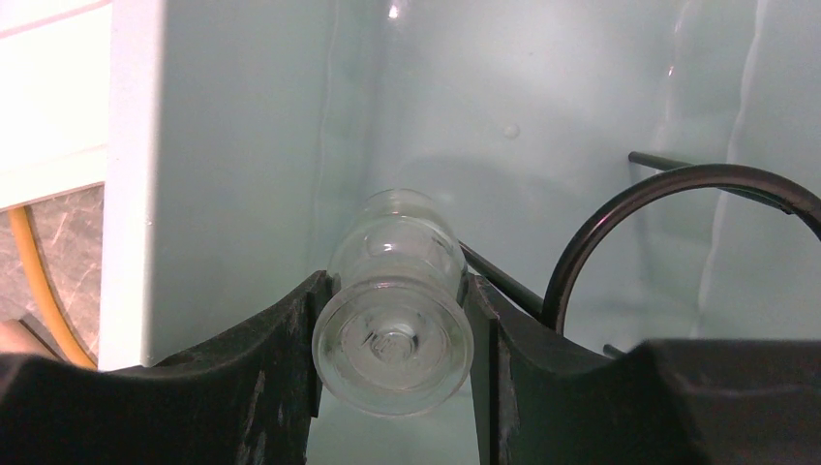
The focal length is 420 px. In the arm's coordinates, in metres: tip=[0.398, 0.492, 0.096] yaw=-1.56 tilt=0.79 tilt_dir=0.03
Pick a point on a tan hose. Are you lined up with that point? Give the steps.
Tan hose: at (18, 215)
Where the gripper would land if it went straight down: (401, 283)
Gap right in the picture ≈ -0.219 m
Gap up in the picture ≈ 0.020 m
Picture right, in the arm's axes = (cos(yaw), sin(yaw)) = (cos(-1.56), sin(-1.56)) = (0.011, -1.000)
Picture up, in the arm's axes = (-sin(yaw), cos(yaw)) = (1.000, 0.011)
Move = gap right × picture right + gap up × picture up = -0.219 × (0.011, -1.000) + 0.020 × (1.000, 0.011) = (0.018, 0.219) m
Goal = tip + move = (0.398, 0.492) + (0.018, 0.219) = (0.416, 0.711) m
Length of the move = √(0.018² + 0.219²) = 0.220 m
Lined up (within 0.02 m)? 0.220 ≥ 0.02, so no
